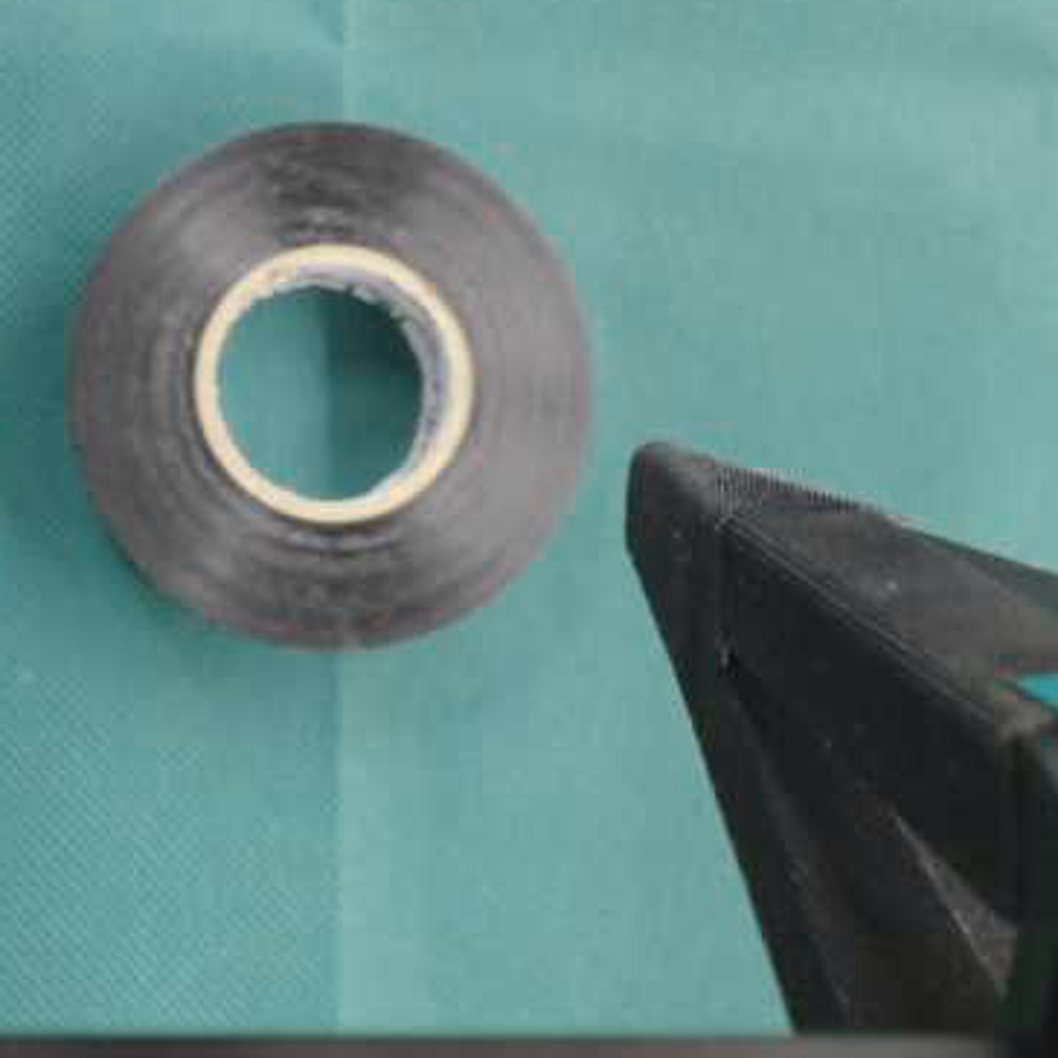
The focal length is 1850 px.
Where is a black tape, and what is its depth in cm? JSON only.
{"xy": [274, 574], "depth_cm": 24.4}
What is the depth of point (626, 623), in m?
0.266
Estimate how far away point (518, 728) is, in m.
0.263
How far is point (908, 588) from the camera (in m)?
0.117
